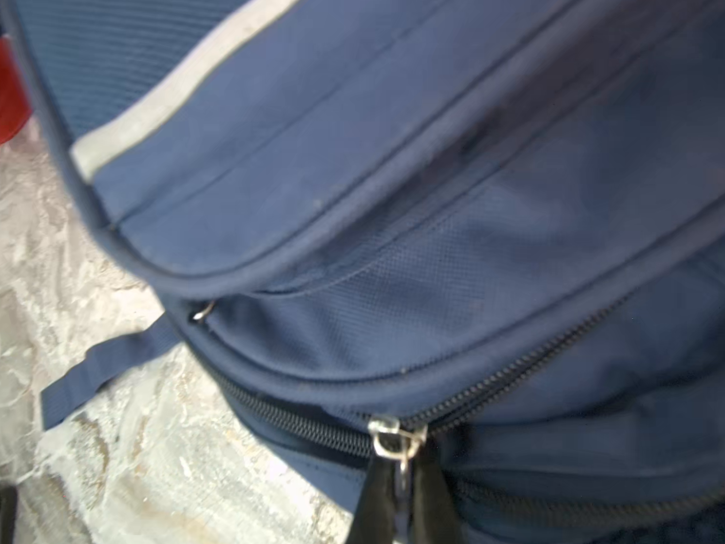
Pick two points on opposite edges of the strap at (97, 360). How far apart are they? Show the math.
Real size ~ 2.3 cm
Opposite edges: (89, 348), (110, 379)
Size in the image = sqrt((110 - 89)**2 + (379 - 348)**2) = 37 px
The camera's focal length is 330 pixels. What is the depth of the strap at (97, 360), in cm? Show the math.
Depth = focal length * real size / size in the image = 330 * 2.3 / 37 = 20.5 cm
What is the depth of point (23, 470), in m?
0.213
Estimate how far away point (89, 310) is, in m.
0.223
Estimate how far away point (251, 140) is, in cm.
6.3
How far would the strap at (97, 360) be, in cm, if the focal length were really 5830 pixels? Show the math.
Depth = focal length * real size / size in the image = 5830 * 2.3 / 37 = 362.4 cm
